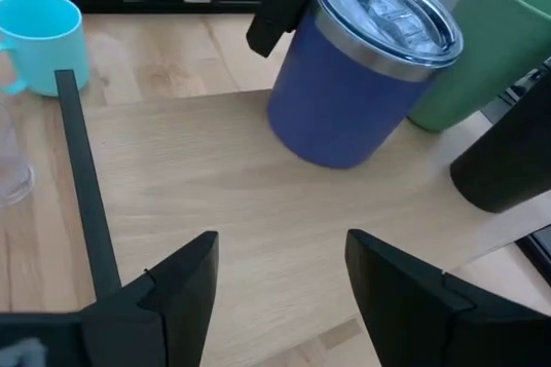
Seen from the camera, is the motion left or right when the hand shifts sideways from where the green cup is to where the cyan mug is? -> left
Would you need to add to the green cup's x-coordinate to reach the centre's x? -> no
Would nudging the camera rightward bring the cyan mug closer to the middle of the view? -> no
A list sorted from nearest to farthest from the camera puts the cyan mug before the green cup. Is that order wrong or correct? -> wrong
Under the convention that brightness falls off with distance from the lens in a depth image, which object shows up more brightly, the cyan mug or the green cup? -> the green cup
